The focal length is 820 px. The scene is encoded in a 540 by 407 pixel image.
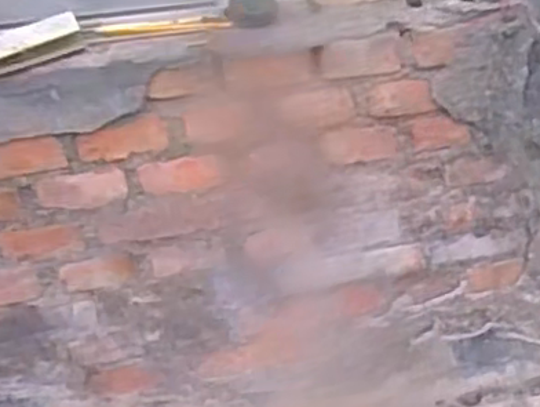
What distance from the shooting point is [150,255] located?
1157mm

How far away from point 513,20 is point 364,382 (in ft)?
2.040

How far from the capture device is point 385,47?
1.083 metres

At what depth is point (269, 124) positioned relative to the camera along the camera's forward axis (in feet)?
3.583

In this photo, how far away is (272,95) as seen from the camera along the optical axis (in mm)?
1074

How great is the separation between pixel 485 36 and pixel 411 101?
0.131 metres

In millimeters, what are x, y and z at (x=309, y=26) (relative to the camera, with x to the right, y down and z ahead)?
(51, -220, 1045)

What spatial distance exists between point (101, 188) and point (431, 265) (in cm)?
51.3

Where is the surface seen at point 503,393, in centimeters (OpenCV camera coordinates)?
(41.0, 33.4, 139.7)

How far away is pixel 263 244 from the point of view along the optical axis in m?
1.185

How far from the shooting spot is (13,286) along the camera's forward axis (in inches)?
44.54

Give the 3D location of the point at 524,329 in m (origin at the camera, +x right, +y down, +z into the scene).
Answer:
(0.429, 0.211, 1.345)

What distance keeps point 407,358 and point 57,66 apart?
71.7cm

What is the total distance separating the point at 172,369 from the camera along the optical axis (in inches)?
49.08

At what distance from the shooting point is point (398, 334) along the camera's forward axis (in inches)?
51.93

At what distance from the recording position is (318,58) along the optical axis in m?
1.065
